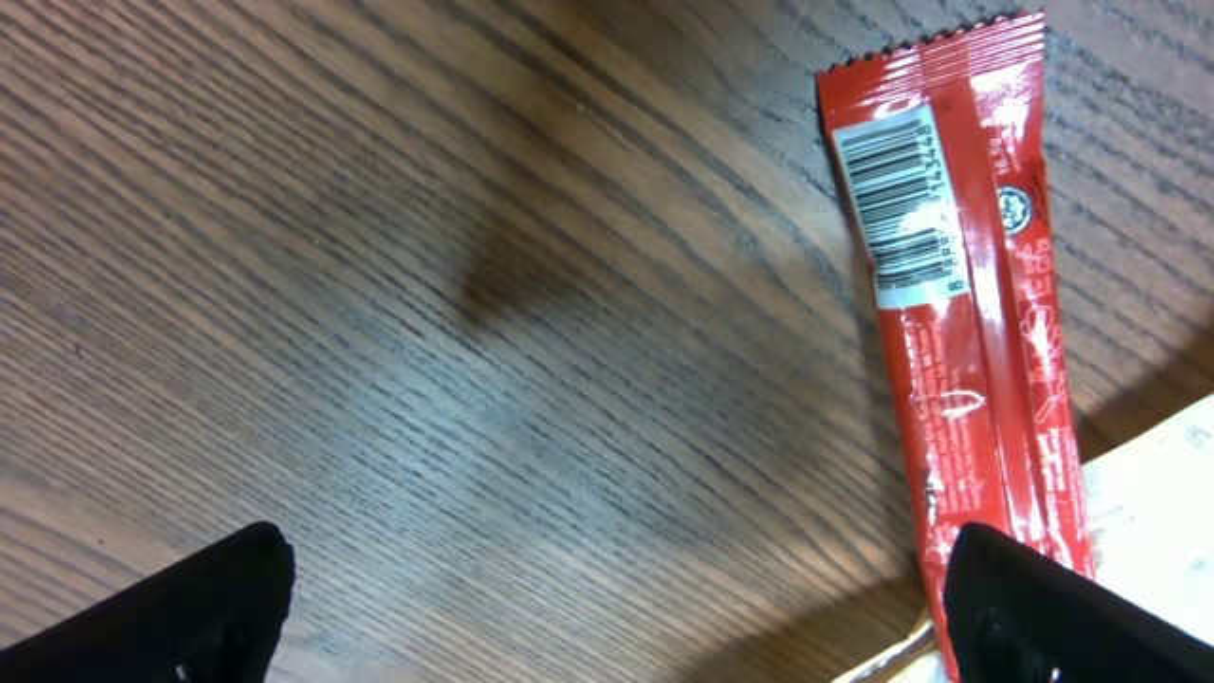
Hit the white barcode sideways toward the farthest side edge of the frame. Which way is that, right or left?
1: left 2: right
1

Between the red stick packet at pixel 934,107 and the image centre, which has the larger pixel x-coordinate, the centre or the object?
1: the object 2: the centre
1

If the white barcode were pushed a little toward the right edge of the frame, would it get farther from the centre?
1: no 2: yes
2

Which way should I slide the picture under the crop box to centre the red stick packet at pixel 934,107, right or left?
1: right 2: left
2

